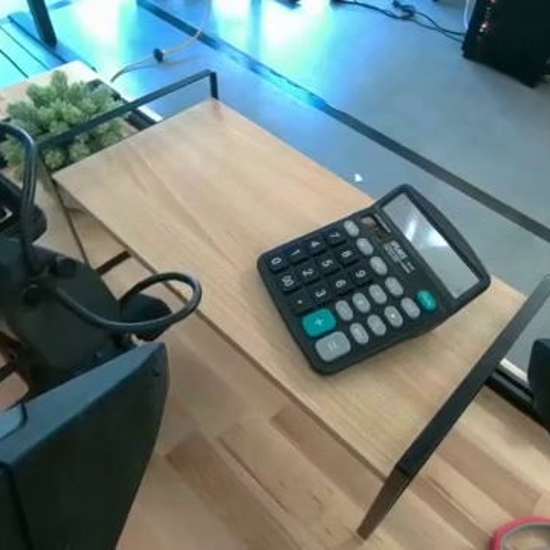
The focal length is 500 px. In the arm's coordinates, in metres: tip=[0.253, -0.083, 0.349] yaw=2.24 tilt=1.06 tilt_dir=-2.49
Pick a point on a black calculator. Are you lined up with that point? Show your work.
Black calculator: at (375, 275)
Where the gripper would land if lowered vertically: below the image
Offset right in the image ≈ 0.047 m
Offset up in the image ≈ 0.193 m
Image right, in the arm's axes = (cos(yaw), sin(yaw)) = (cos(2.24), sin(2.24)) = (-0.620, 0.784)
Image up, in the arm's axes = (-sin(yaw), cos(yaw)) = (-0.784, -0.620)
Move = offset right × image right + offset up × image up = 0.047 × (-0.620, 0.784) + 0.193 × (-0.784, -0.620) = (-0.180, -0.083) m
Goal = tip + move = (0.253, -0.083) + (-0.180, -0.083) = (0.073, -0.166) m
Distance to move = √((-0.180)² + (-0.083)²) = 0.198 m
Lined up (within 0.02 m)? 0.198 ≥ 0.02, so no
